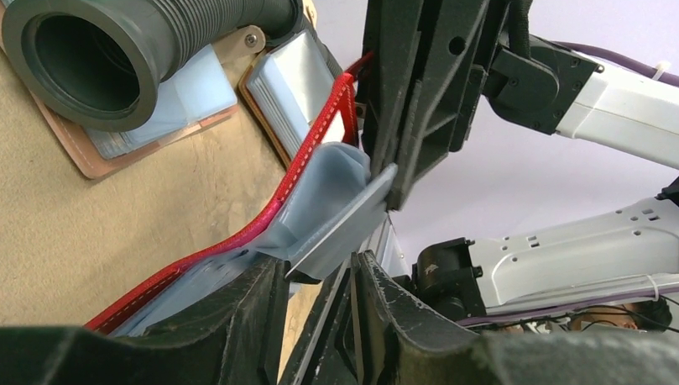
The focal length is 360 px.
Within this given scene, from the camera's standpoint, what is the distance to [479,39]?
19.6cm

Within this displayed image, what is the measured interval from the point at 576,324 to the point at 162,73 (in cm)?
87.0

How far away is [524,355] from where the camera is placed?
0.102 ft

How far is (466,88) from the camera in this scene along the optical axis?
20.1 centimetres

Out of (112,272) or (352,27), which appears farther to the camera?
(352,27)

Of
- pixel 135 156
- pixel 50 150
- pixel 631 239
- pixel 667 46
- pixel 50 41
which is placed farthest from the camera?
pixel 667 46

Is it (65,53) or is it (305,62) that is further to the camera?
(305,62)

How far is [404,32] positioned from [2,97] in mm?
178

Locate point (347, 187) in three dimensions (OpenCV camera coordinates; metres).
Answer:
(0.003, -0.002, 0.149)

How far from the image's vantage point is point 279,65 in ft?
1.266

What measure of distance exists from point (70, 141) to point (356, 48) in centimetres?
53.8

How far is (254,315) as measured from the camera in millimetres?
98

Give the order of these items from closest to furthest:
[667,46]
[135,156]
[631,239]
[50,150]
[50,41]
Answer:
[50,41], [50,150], [135,156], [631,239], [667,46]

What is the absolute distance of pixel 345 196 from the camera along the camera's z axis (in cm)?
14.9

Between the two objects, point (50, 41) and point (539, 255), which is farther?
point (539, 255)

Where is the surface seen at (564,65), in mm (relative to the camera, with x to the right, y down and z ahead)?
(163, -91, 261)

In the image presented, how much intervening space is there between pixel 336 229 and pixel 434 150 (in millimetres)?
96

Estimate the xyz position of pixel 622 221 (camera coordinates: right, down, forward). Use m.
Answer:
(0.282, 0.029, 0.358)

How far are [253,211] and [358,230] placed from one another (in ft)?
0.574

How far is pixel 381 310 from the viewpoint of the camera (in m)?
0.085

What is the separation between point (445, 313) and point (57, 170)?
0.362m

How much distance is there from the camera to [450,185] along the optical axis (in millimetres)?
683

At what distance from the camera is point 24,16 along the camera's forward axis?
128 mm
